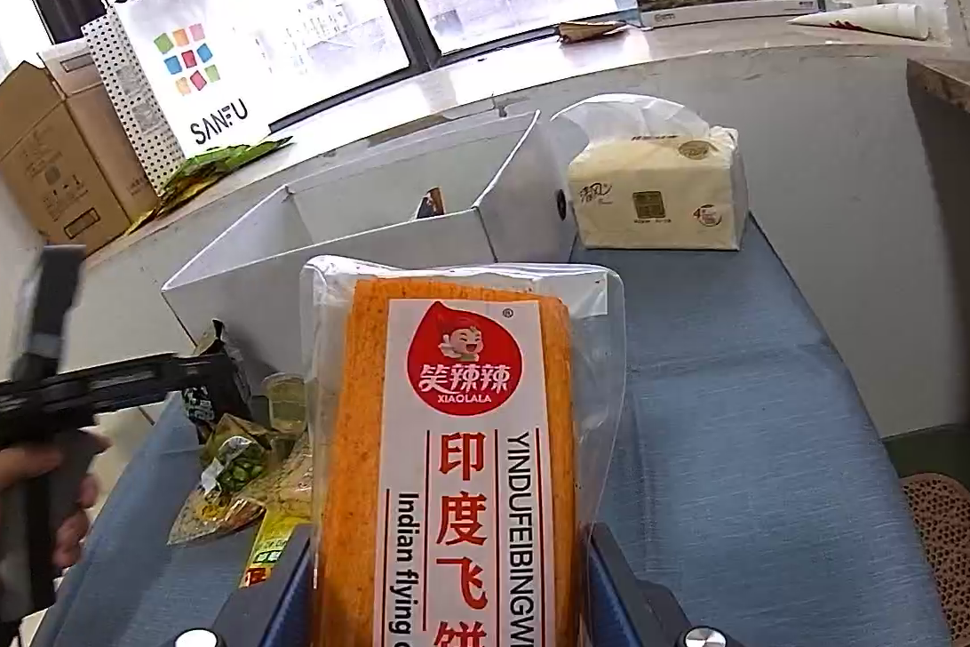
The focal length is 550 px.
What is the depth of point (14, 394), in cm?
22.4
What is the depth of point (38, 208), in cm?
77.9
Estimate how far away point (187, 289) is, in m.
0.388
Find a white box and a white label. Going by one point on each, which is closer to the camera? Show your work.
White box: pixel (364, 200), depth ≈ 51.7 cm
White label: pixel (463, 597), depth ≈ 10.3 cm
Comparison: 10.3 < 51.7
Closer: white label
